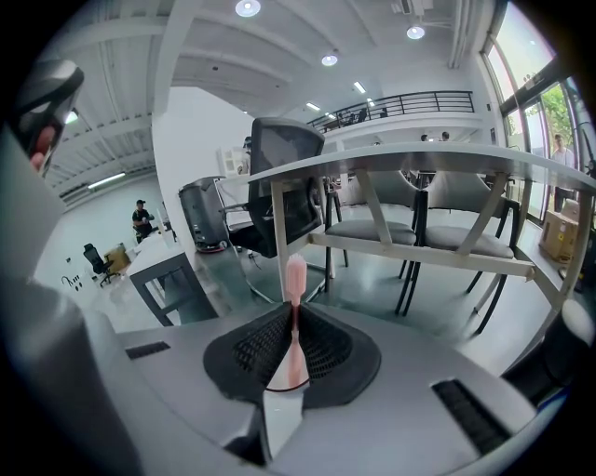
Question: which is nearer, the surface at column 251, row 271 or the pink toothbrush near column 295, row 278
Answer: the pink toothbrush near column 295, row 278

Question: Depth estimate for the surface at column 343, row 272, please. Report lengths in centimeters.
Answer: about 100.1 cm

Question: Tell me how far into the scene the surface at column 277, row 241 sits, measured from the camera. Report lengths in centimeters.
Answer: about 53.0 cm

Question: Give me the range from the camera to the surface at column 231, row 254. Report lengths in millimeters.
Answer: about 1692 mm

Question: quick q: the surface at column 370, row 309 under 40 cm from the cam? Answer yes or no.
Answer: no

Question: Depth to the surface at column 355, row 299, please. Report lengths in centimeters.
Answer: about 74.4 cm

